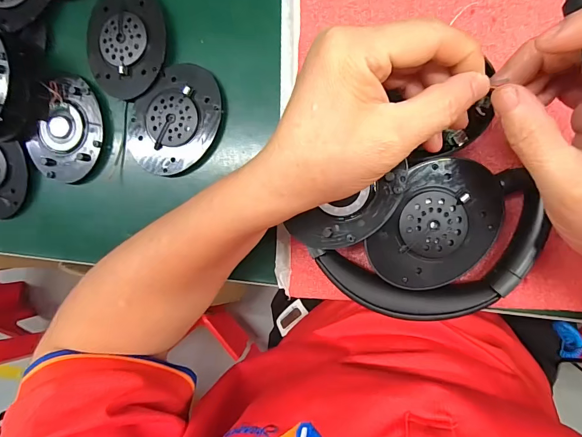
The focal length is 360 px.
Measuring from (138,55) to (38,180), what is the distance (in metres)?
0.132

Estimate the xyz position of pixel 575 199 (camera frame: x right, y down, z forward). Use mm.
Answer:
(122, -8, 143)

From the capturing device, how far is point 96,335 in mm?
241

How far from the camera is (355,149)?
0.154 metres

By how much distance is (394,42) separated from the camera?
5.69 inches

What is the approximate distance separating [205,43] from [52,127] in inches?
5.46

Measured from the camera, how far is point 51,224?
12.56 inches

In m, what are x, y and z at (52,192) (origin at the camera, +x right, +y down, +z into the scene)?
(-0.194, -0.022, 0.312)

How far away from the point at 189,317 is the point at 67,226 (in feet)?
0.487

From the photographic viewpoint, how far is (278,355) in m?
0.327

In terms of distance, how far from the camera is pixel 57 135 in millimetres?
298

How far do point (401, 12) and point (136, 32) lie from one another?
0.648 feet

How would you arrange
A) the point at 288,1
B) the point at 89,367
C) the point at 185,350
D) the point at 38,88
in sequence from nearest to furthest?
the point at 89,367
the point at 288,1
the point at 38,88
the point at 185,350

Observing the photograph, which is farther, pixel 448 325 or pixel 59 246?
pixel 448 325

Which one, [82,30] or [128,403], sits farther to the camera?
[82,30]

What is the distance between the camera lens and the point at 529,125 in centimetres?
15.0

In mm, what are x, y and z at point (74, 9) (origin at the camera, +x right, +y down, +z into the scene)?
(-170, -167, 299)

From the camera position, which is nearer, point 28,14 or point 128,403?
point 128,403

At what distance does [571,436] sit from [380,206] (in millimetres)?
200

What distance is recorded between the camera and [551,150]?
147 millimetres

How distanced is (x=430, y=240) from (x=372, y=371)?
119 millimetres

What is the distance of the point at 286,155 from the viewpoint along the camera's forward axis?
6.55 inches

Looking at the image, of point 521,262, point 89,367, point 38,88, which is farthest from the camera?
point 38,88
